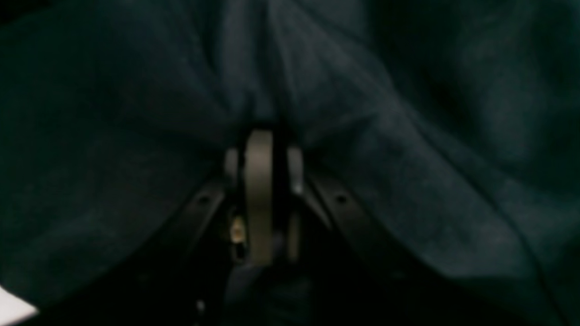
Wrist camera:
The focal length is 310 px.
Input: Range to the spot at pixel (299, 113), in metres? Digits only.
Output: 0.104
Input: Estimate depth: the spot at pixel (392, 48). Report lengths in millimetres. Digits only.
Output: 106
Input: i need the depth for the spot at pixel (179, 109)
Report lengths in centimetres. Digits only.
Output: 10.6
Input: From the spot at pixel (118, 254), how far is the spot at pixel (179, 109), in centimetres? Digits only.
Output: 5.8
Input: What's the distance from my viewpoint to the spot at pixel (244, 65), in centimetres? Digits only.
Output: 10.3
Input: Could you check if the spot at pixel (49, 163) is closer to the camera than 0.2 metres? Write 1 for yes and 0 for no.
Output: 1
